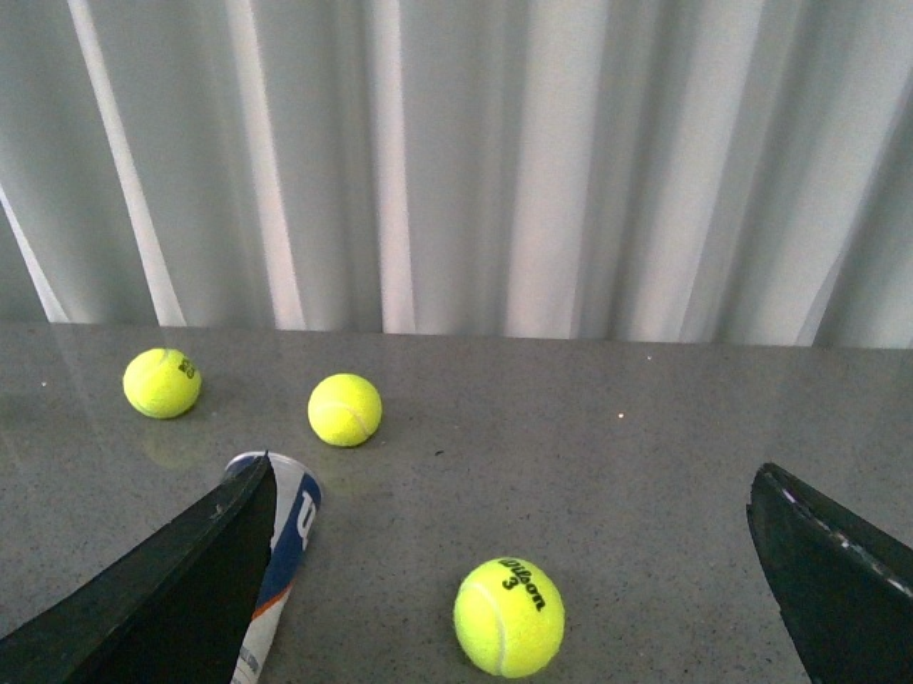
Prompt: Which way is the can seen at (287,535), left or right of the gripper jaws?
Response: left

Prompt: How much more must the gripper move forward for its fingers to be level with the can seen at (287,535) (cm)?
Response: 20.1cm

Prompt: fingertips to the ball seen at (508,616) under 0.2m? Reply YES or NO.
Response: NO

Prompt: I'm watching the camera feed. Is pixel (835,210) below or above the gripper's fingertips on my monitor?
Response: above

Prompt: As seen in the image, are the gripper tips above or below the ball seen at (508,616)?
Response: above

